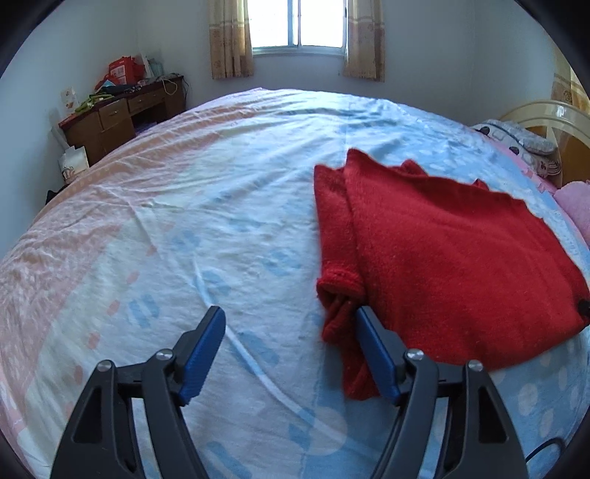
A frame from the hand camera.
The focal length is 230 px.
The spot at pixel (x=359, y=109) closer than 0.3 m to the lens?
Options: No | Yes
No
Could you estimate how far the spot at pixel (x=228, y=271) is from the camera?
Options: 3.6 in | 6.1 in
6.1 in
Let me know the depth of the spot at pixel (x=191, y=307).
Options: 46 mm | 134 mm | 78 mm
134 mm
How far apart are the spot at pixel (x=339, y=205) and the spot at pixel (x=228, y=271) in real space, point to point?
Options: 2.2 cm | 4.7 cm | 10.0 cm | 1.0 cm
10.0 cm
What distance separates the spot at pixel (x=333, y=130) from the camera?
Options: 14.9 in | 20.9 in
14.9 in
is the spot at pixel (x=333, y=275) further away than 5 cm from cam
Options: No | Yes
Yes
